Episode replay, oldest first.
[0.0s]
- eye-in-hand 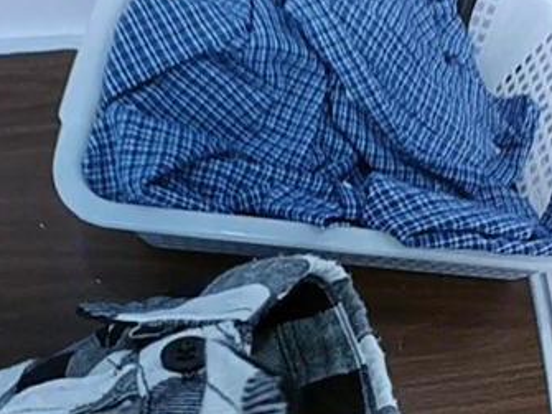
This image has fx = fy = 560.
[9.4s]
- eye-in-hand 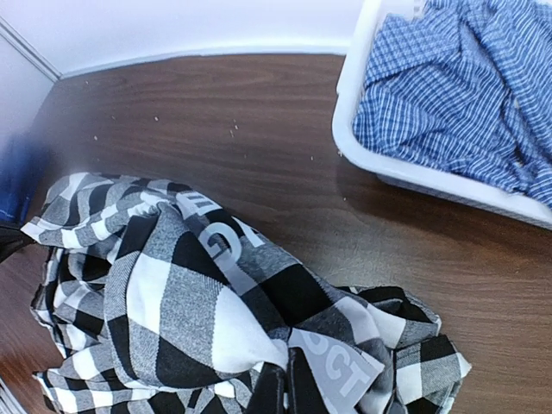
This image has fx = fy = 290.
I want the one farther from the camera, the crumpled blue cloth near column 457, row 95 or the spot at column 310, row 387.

The crumpled blue cloth near column 457, row 95

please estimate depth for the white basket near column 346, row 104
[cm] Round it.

21 cm

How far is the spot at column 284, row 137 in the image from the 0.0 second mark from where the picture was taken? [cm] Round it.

34 cm

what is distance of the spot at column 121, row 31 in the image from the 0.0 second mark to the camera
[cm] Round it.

30 cm

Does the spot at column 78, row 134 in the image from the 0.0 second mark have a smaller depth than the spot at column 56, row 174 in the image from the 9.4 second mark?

Yep

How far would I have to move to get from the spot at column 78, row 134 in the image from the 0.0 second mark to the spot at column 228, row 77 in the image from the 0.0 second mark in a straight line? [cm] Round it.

9 cm

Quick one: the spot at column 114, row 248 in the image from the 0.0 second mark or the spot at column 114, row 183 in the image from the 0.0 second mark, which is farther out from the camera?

The spot at column 114, row 248 in the image from the 0.0 second mark

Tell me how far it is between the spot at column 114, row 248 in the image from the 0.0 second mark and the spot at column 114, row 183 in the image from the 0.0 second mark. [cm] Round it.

10 cm

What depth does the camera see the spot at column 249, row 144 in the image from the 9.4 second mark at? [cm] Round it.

35 cm

